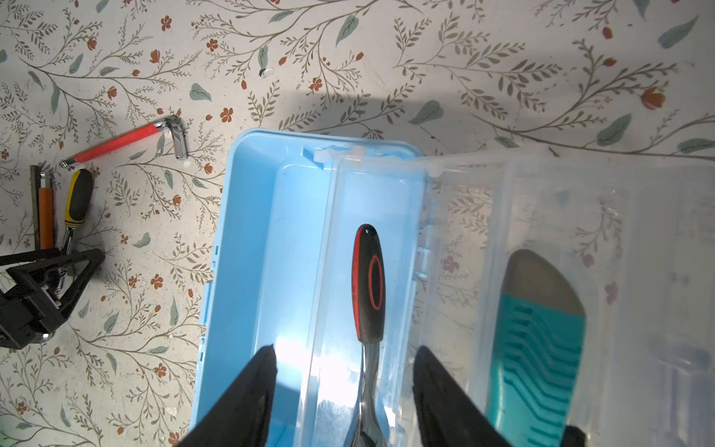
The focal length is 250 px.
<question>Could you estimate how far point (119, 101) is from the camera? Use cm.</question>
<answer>31.7 cm</answer>
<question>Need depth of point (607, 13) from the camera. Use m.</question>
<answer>0.209 m</answer>
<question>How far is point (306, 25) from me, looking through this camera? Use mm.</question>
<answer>266 mm</answer>
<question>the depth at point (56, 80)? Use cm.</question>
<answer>34.1 cm</answer>
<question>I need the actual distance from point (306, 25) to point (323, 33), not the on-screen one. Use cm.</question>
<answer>2.2 cm</answer>
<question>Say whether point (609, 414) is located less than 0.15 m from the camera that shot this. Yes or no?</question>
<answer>no</answer>
